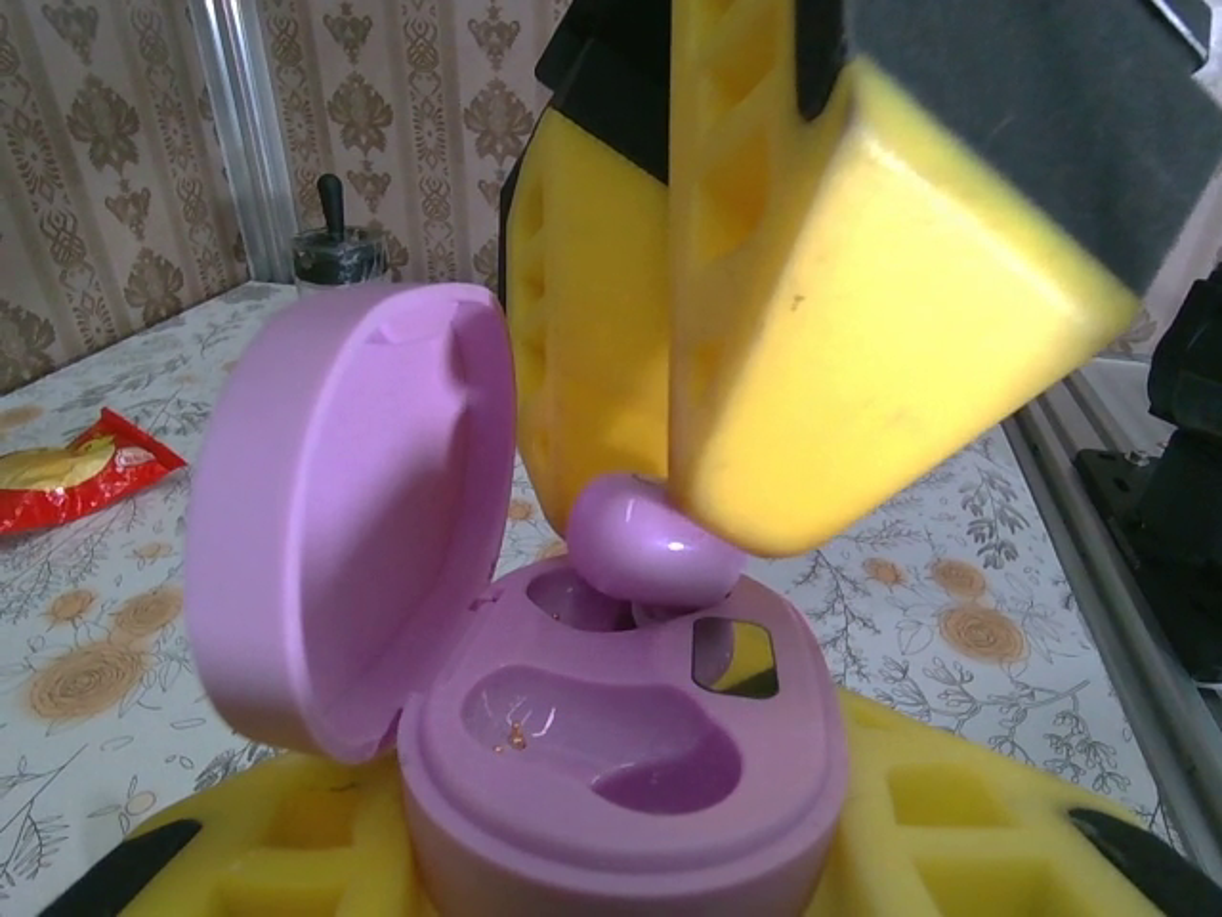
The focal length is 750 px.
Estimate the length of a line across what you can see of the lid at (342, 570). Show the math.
Physical size ≈ 3.5 cm
Edges: (323, 751), (372, 287)
Size in pixels = √((372 - 323)² + (751 - 287)²) = 467 px
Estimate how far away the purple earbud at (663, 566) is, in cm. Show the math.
Physical size ≈ 1.9 cm
Edges: (579, 498), (710, 604)
Size in pixels = √((710 - 579)² + (604 - 498)²) = 169 px
Distance = focal length × physical size / size in pixels = 750 × 1.9 / 169 = 8.4 cm
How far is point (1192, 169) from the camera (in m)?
0.07
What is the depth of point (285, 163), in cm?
74.8
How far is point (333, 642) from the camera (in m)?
0.06
